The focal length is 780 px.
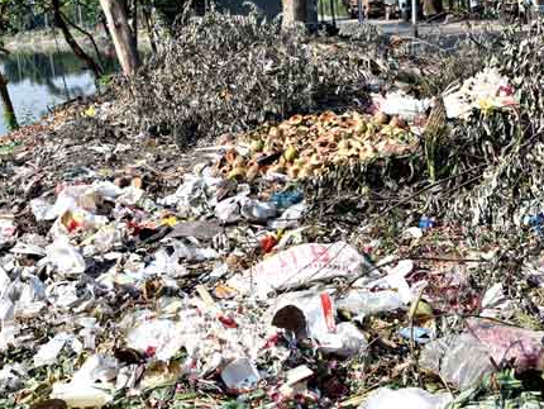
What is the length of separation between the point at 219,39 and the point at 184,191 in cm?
216

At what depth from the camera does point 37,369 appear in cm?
322

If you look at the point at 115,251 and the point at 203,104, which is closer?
the point at 115,251

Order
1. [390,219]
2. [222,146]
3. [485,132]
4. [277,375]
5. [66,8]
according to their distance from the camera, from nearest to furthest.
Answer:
[277,375], [485,132], [390,219], [222,146], [66,8]

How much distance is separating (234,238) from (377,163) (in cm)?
100

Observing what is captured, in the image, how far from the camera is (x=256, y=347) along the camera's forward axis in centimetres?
298

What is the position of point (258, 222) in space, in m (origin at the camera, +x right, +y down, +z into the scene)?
(-0.08, 0.11, 4.64)

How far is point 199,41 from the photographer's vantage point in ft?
22.9

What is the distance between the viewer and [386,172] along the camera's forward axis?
4712 mm

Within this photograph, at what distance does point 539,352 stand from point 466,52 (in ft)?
12.9

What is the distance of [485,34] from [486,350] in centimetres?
222

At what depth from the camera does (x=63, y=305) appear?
12.5 ft

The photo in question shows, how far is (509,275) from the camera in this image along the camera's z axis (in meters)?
3.13

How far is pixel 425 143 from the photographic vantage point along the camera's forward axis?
4517 millimetres

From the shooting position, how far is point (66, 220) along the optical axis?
196 inches

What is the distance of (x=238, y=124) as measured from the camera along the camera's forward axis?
21.2 ft

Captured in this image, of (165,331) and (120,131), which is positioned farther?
(120,131)

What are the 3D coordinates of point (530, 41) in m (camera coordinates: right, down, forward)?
(1.02, -0.64, 3.09)

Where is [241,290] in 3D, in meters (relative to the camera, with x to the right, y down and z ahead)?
(-0.15, 0.41, 3.72)

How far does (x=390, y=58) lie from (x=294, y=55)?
1043 mm

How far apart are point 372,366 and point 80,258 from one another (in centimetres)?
201

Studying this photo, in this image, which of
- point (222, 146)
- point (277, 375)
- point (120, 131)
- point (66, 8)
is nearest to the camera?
point (277, 375)
